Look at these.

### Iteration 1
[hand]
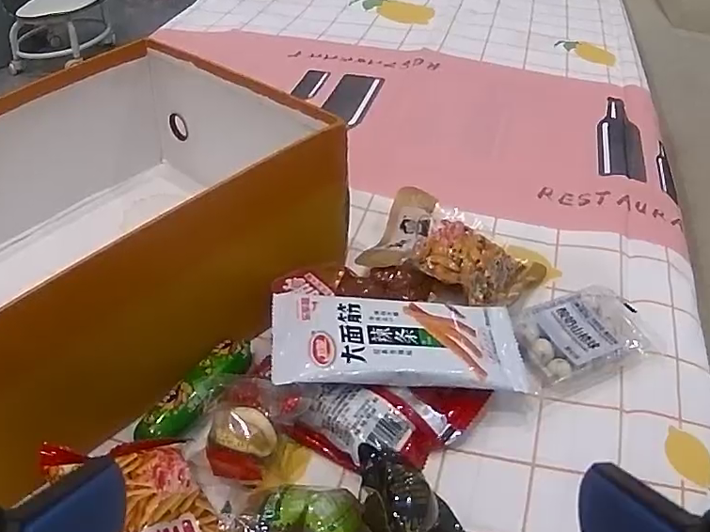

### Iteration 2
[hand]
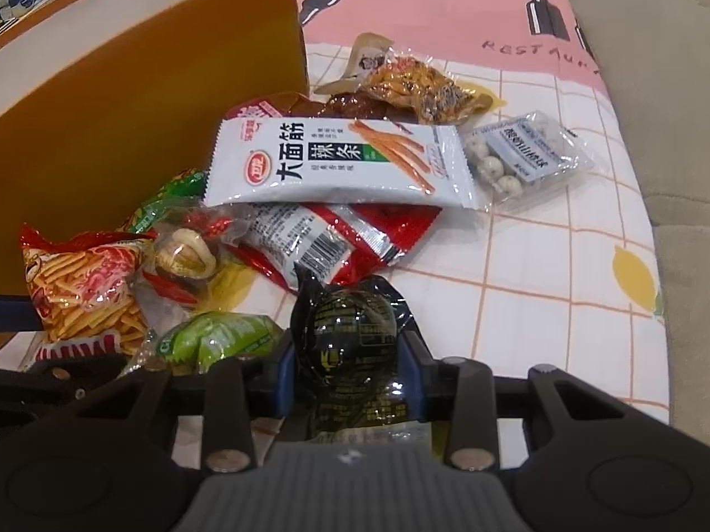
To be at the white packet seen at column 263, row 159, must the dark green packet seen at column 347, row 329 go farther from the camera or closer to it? farther
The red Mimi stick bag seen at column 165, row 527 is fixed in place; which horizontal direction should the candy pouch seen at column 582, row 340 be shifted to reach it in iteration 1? left
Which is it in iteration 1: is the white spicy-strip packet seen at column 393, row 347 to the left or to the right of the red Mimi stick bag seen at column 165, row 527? right
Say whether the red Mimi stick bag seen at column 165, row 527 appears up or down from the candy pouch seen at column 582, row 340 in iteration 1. down
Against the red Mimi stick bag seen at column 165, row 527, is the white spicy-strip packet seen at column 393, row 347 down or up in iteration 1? up
